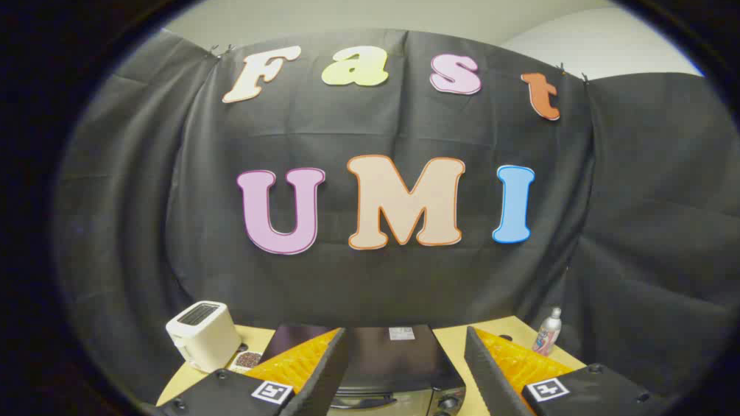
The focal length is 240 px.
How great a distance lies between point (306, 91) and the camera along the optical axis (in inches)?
27.42

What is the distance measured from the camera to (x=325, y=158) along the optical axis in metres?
0.70

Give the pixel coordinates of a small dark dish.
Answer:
[247,360]

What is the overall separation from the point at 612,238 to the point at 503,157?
0.58 m

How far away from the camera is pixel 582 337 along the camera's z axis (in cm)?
56.9

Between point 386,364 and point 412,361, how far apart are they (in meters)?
0.04

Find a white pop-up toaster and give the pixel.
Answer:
(203, 333)

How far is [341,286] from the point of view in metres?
0.72

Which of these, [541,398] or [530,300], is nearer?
[541,398]

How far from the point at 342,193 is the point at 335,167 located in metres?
0.09

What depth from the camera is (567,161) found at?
701 mm

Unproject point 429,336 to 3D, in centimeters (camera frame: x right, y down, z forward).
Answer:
(10.5, 27.8, 38.3)

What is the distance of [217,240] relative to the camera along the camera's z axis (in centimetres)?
71.5

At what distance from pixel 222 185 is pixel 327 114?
0.43 metres

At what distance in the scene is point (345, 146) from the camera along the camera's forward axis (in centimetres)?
70.5

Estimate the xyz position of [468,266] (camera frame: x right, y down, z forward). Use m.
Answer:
(0.324, 0.221, 0.727)

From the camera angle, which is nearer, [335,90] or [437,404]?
[437,404]

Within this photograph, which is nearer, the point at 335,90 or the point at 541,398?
the point at 541,398

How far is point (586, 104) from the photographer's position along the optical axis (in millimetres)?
666

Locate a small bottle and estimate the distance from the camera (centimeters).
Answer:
(548, 332), 42.7 centimeters

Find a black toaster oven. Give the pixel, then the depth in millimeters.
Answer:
(396,374), 275 millimeters
